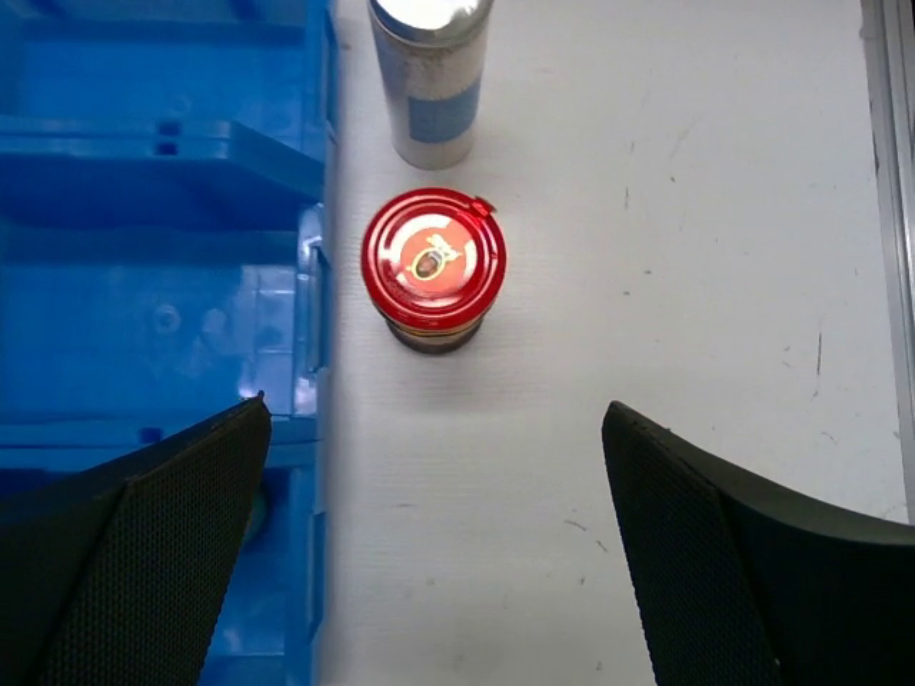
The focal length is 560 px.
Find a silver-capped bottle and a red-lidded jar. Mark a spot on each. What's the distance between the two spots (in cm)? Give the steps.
Silver-capped bottle: pixel (431, 42), depth ≈ 25.5 cm
Red-lidded jar: pixel (433, 246), depth ≈ 24.9 cm
Offset across the image ≈ 9.5 cm
Depth offset = 25.5 − 24.9 = 0.6 cm
Distance = √(offset across the image² + depth offset²) = √(9.5² + 0.6²) = 9.5 cm
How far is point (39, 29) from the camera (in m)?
0.388
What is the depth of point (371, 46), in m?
0.401
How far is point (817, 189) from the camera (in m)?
0.403
